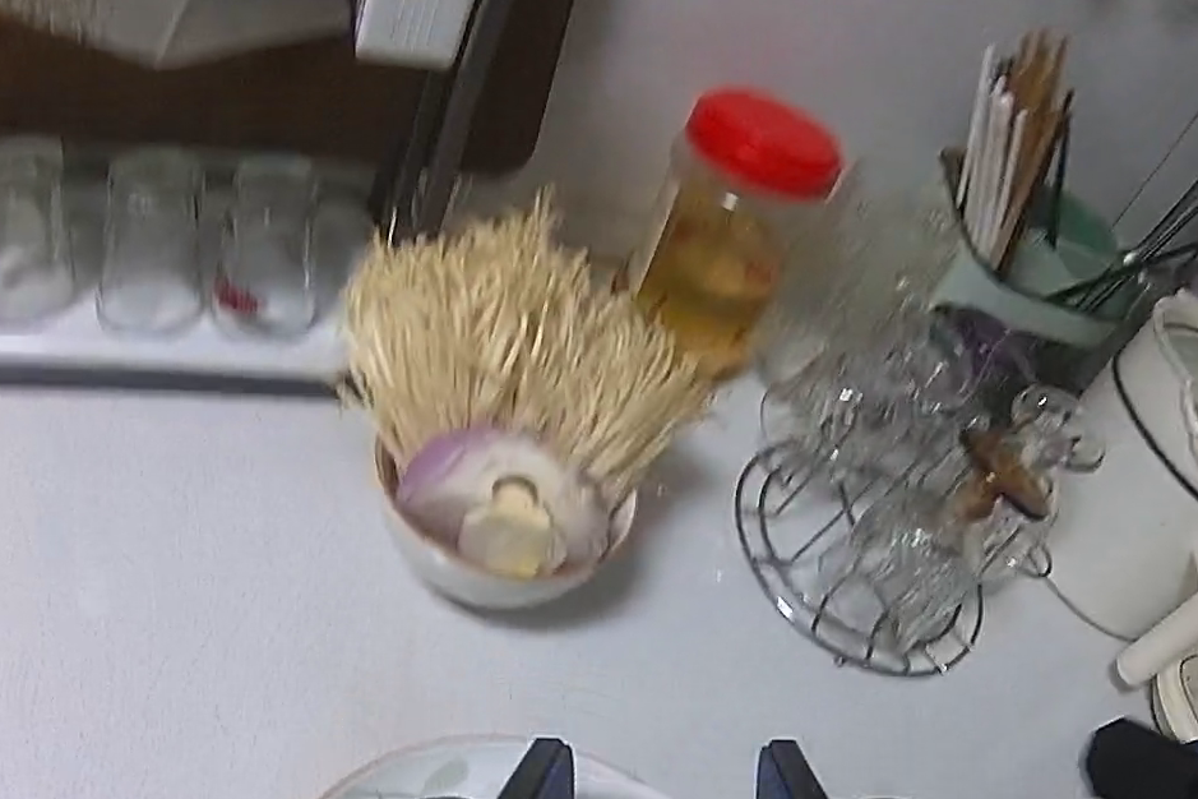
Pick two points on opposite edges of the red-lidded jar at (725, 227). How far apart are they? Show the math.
Actual span ≈ 8.3 cm
Endpoints: (663, 195), (788, 259)
Span in the image = √((788 − 663)² + (259 − 195)²) = 140 px
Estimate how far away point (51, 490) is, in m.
0.38
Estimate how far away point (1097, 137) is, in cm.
61.2
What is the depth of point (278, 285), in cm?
46.5
